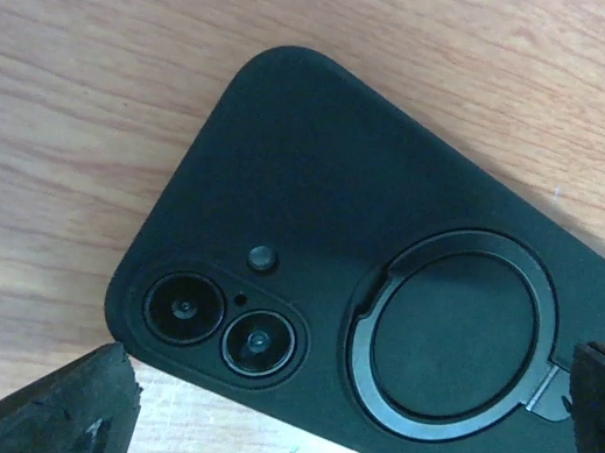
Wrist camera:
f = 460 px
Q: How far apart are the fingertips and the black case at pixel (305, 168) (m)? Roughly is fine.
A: 0.04
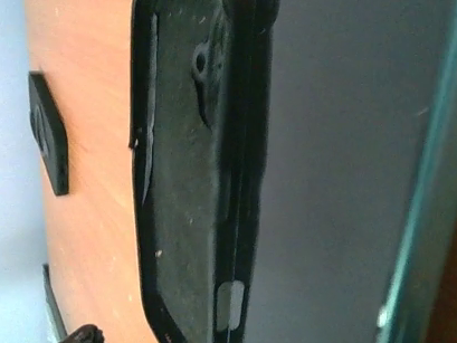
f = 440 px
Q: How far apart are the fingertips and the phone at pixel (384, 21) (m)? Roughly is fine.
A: 0.07
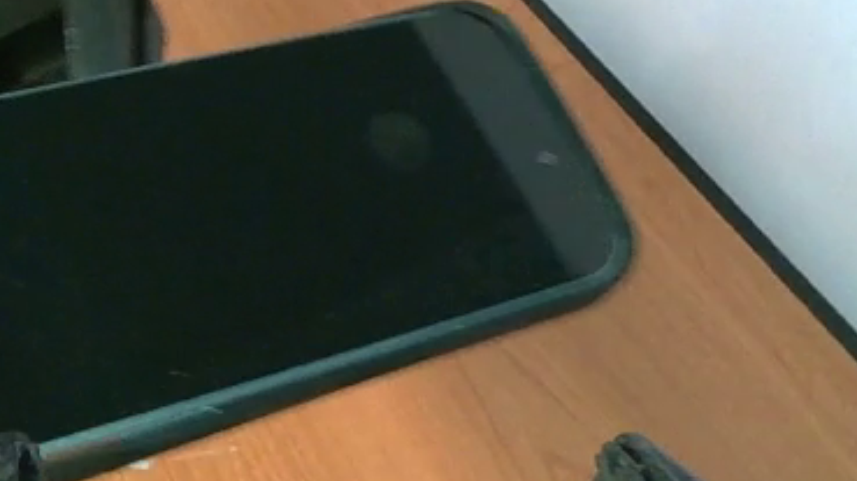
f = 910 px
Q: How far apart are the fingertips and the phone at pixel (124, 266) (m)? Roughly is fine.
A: 0.08
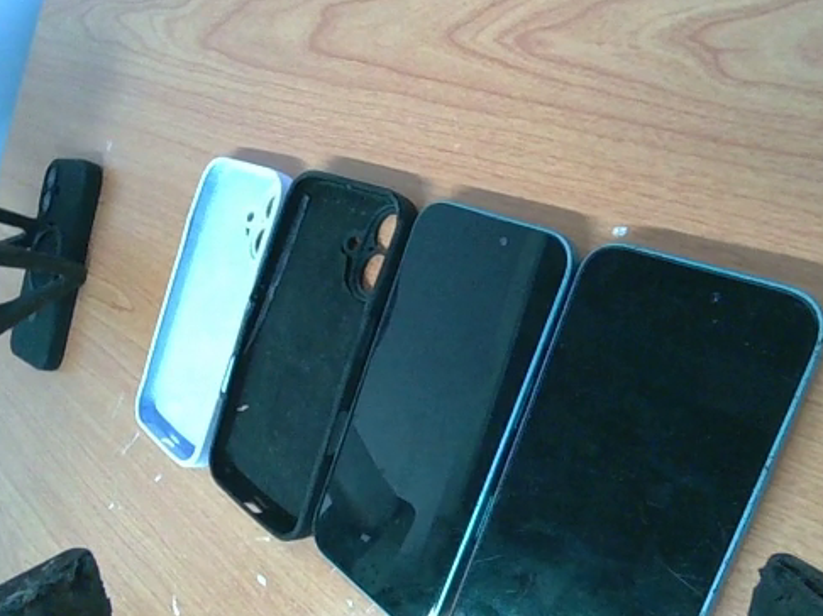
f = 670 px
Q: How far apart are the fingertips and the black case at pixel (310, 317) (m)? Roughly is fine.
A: 0.20
